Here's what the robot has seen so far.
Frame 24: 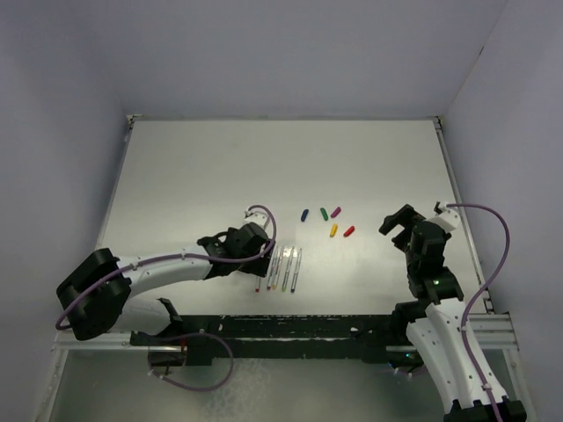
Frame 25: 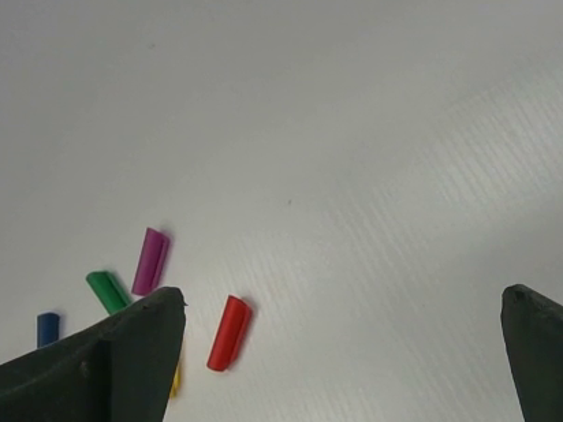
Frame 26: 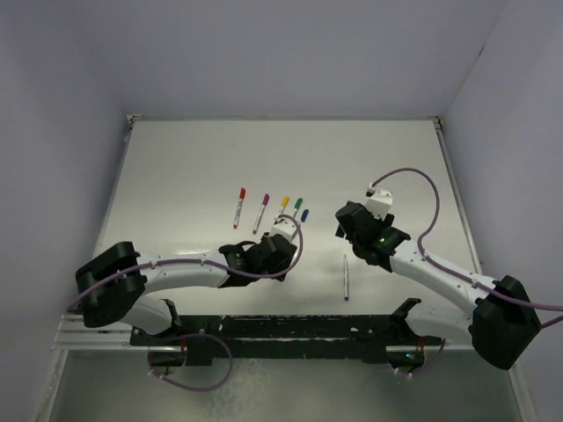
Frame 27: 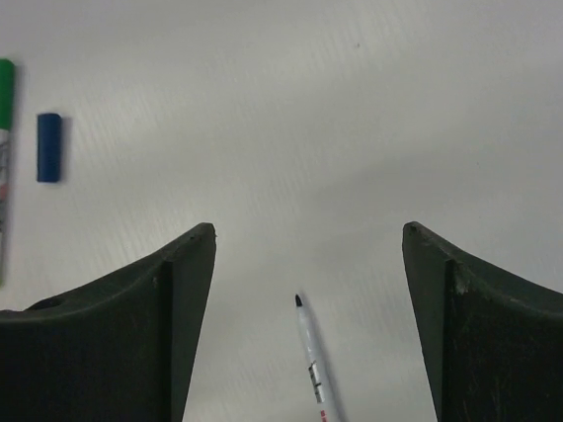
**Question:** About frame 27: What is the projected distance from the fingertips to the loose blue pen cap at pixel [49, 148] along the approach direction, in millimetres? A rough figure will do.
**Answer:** 81 mm more.

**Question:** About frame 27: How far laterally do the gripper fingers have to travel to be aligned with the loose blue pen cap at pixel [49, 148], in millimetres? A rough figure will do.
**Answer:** About 156 mm to the left.

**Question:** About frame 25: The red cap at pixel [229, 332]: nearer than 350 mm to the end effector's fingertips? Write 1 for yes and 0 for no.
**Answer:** 1

